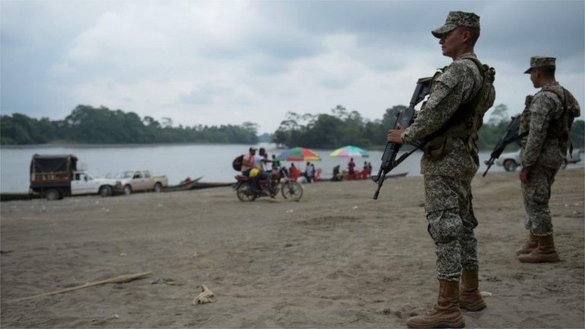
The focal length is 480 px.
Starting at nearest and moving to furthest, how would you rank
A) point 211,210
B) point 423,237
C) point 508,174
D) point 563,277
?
point 563,277 → point 423,237 → point 211,210 → point 508,174

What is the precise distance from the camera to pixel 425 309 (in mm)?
3816

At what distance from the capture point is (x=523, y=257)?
16.9 feet

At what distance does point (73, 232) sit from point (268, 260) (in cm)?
620

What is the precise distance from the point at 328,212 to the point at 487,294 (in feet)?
24.8

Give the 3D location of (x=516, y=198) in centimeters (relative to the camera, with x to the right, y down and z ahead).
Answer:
(571, 87, 1215)

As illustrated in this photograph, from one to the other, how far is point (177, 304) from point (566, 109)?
4411 millimetres

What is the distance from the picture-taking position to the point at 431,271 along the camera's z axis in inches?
196

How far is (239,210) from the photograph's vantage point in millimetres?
14016

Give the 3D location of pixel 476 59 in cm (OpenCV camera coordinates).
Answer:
(131, -75, 341)

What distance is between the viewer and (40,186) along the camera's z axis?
26.2 m

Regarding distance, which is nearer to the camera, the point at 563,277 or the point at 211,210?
the point at 563,277

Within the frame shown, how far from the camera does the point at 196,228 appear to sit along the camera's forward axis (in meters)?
10.3

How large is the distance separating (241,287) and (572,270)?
3.34 metres

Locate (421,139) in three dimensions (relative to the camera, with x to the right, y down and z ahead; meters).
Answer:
(0.93, -0.18, 3.45)

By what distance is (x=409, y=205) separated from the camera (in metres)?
11.6

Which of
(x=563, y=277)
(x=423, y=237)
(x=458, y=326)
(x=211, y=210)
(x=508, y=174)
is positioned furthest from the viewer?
(x=508, y=174)

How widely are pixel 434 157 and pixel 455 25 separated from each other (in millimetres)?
981

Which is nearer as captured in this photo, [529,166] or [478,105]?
[478,105]

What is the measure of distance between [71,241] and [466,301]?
775 cm

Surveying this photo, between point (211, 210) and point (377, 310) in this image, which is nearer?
point (377, 310)

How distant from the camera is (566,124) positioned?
5.02m

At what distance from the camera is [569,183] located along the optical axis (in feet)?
51.8
